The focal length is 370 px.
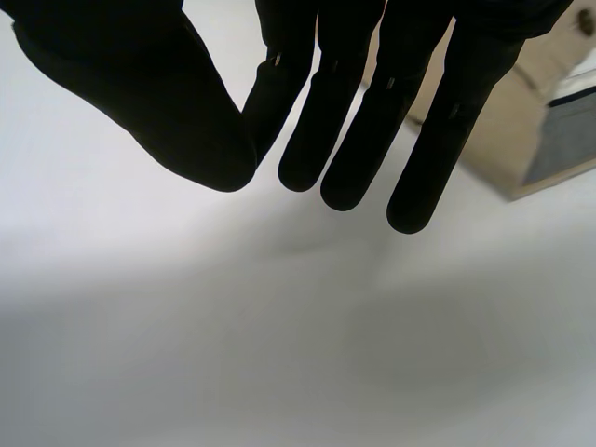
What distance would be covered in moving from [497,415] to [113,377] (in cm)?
18.5

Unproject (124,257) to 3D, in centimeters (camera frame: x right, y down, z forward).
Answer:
(-9.2, 2.0, 19.8)

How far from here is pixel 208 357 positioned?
0.180m

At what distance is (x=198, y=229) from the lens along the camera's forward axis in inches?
8.01

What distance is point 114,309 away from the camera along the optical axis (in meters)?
0.188

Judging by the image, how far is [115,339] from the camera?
0.600 ft

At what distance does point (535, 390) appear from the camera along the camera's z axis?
6.94 inches

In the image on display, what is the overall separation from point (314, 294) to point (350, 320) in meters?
0.023

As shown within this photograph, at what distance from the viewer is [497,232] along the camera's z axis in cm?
20.4

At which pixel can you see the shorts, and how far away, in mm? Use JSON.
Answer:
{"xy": [570, 138], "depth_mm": 225}

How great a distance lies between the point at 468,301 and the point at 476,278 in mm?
13

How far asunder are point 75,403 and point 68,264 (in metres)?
0.070

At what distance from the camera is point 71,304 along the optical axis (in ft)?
0.620

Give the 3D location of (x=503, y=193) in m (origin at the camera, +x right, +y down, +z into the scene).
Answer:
(0.121, -0.016, 0.212)

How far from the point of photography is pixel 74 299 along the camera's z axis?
19.0 centimetres
